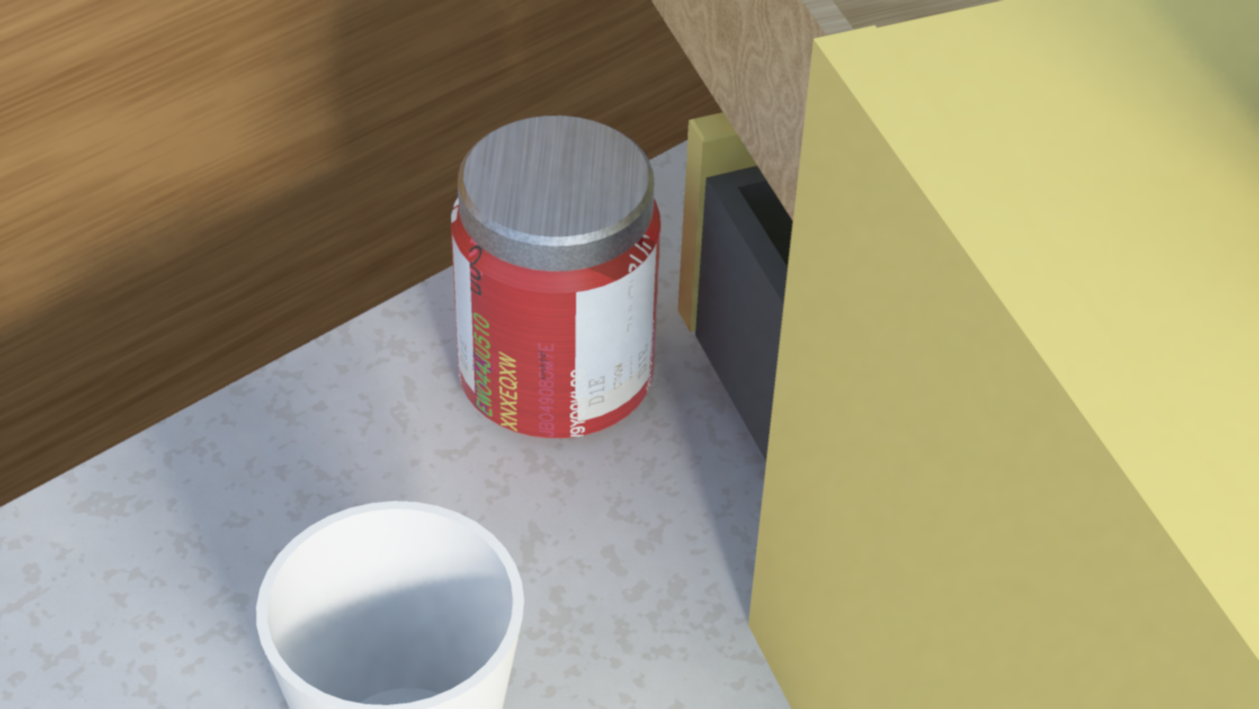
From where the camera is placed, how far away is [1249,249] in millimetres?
453

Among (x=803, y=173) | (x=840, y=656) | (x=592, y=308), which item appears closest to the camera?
(x=803, y=173)

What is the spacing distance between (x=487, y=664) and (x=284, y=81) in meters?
0.404

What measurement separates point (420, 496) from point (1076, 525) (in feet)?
1.048

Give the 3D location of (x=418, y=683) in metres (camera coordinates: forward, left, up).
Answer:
(0.643, 0.066, -0.102)

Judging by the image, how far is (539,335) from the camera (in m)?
0.680

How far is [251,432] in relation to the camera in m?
0.723

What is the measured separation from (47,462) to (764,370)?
0.402 metres

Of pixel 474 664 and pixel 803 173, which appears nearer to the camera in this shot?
pixel 803 173

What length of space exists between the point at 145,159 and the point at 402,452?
0.225 metres

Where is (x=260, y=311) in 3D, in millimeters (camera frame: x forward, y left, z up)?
(969, 173, 20)

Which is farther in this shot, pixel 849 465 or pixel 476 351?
pixel 476 351

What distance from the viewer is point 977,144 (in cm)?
47.6

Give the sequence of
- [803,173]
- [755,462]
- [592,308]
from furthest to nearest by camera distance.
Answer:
[755,462]
[592,308]
[803,173]

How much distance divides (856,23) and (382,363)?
0.209 m

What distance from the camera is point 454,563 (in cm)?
60.7

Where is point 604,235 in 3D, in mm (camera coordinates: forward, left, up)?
(658, 8, 38)

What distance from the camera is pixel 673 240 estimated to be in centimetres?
79.7

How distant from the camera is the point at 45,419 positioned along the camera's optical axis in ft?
3.003

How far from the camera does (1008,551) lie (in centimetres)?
46.6

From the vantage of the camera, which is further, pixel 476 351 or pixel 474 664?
pixel 476 351

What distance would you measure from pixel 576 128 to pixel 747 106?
0.081 m

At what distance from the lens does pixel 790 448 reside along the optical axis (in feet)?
1.934
